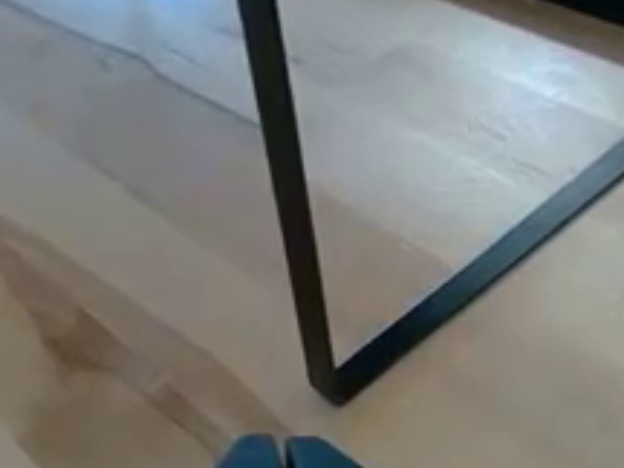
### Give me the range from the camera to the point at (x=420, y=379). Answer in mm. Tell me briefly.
About 264mm.

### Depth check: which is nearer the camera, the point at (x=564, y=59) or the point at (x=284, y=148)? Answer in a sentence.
That would be the point at (x=284, y=148).

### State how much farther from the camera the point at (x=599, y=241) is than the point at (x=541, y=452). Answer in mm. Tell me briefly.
56mm.

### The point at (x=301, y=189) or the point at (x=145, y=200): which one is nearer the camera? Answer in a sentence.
The nearer one is the point at (x=301, y=189).

